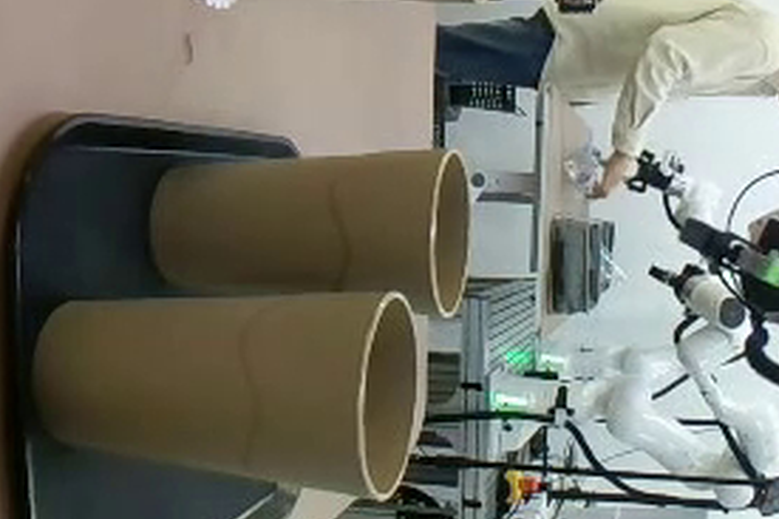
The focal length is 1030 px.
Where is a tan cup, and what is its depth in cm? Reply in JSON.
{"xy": [366, 222], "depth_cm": 47.8}
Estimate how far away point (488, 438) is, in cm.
251.7
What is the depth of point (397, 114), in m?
0.979
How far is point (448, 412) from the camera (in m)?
2.453
